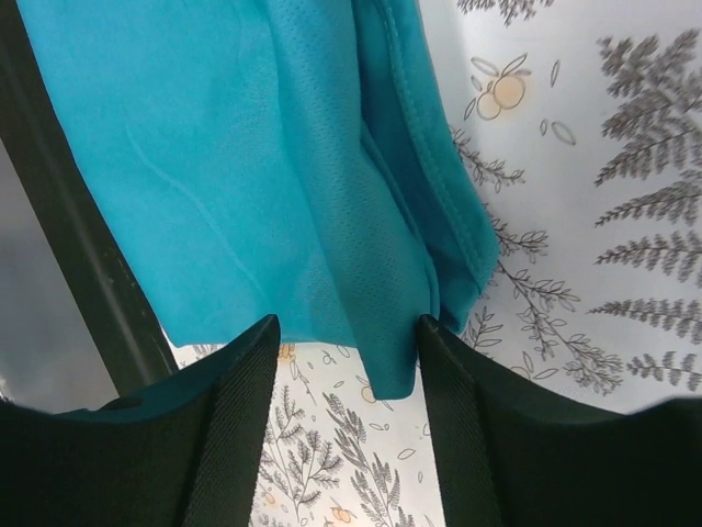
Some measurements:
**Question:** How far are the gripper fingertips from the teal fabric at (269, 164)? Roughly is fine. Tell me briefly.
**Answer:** Looks like 3 inches.

